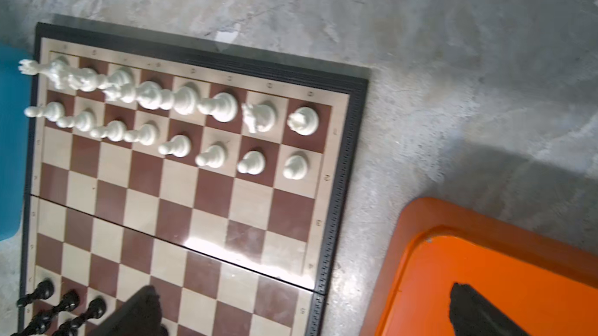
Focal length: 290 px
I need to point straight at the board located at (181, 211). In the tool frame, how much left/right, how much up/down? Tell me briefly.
Move 9.4 cm left and 6.8 cm down.
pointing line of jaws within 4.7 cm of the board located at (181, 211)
no
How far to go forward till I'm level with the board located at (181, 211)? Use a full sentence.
For the fingertips to be even with the board located at (181, 211), the arm must advance 12.1 cm.
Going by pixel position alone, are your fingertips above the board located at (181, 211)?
No.
